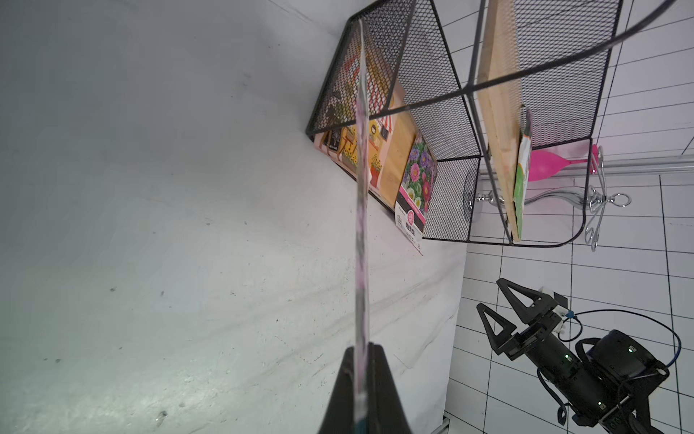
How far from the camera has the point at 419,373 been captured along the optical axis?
1.905 feet

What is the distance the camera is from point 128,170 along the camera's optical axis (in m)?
0.144

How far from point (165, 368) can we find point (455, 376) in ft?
2.617

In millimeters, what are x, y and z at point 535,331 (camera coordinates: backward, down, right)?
(-384, 171, 291)

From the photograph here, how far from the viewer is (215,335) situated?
0.634 feet

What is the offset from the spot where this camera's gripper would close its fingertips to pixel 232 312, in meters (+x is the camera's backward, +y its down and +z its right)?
(-0.108, 0.025, -0.100)

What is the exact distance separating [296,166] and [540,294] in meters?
0.441

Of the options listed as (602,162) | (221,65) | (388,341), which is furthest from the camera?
(602,162)

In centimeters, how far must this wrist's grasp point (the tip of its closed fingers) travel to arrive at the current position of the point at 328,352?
24.0

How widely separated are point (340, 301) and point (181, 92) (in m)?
0.261

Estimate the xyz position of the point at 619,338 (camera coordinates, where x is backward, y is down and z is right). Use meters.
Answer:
(-0.345, 0.164, 0.382)

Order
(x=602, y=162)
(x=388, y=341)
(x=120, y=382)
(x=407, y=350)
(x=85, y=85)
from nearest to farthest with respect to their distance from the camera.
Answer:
(x=85, y=85) → (x=120, y=382) → (x=388, y=341) → (x=407, y=350) → (x=602, y=162)

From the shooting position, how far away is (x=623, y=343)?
0.340 m

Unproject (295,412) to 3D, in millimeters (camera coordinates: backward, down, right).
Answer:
(-267, 204, -62)

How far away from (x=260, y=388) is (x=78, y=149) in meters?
0.220

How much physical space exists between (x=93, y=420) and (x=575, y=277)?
92.9cm

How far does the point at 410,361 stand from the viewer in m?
0.525

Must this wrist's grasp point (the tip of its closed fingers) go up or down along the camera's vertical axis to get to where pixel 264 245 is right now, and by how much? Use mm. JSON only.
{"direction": "up", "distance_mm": 25}

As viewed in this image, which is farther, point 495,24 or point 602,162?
point 602,162

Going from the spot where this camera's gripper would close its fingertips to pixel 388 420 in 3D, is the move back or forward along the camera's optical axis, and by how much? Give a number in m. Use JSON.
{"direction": "back", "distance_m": 0.042}

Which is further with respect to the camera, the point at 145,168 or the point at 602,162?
the point at 602,162

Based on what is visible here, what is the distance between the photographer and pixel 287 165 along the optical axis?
23.9cm

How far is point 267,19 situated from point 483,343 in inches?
33.95

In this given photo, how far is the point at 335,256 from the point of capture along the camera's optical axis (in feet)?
1.002

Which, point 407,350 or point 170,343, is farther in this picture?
point 407,350

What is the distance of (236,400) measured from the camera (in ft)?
0.692

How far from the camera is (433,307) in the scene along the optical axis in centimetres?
62.7
